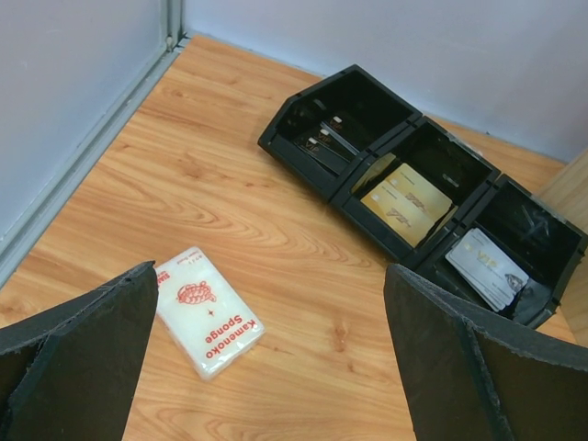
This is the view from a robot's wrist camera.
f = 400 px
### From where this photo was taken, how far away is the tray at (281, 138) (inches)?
19.1 in

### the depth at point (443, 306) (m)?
0.104 m

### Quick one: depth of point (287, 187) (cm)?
50.2 cm

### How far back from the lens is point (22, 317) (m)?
0.341 m

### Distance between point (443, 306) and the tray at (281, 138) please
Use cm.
40.4 cm

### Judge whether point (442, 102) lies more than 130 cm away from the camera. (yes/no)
no

